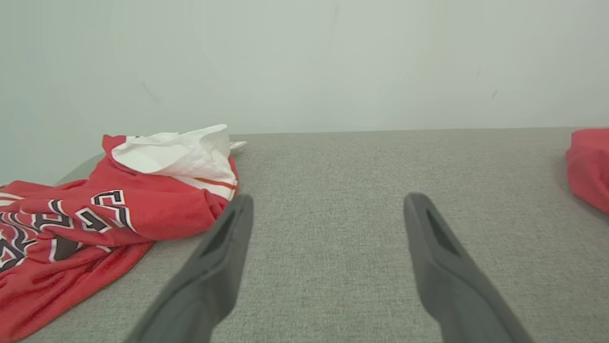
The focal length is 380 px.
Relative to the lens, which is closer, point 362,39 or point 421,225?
point 421,225

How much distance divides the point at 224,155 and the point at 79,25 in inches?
17.82

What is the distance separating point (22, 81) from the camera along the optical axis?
0.68 m

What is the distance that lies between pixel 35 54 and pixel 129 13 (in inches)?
7.40

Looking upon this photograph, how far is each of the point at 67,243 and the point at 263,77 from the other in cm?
44.5

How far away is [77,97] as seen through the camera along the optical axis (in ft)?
2.25

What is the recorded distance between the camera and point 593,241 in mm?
264

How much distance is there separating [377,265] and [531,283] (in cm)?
10.3

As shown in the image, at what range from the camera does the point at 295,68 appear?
64.1 cm

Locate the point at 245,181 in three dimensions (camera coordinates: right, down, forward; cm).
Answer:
(-5.9, 1.1, 38.4)

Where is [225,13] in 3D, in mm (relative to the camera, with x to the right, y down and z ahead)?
(-123, -249, 613)

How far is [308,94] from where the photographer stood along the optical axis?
2.156ft

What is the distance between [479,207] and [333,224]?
12.6cm

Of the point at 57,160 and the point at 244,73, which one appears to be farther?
the point at 57,160

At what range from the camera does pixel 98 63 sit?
659 mm

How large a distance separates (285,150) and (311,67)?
9.71 inches

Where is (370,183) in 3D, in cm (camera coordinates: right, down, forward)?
(6.4, 1.2, 35.8)

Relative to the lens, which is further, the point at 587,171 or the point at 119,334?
the point at 587,171

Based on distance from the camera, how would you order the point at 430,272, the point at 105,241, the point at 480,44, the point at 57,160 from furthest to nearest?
the point at 57,160, the point at 480,44, the point at 105,241, the point at 430,272

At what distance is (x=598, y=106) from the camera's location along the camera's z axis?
0.63m

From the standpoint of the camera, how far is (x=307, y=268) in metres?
0.27

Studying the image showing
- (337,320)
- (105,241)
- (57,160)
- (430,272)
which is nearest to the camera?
(430,272)

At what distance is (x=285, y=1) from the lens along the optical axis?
600 mm
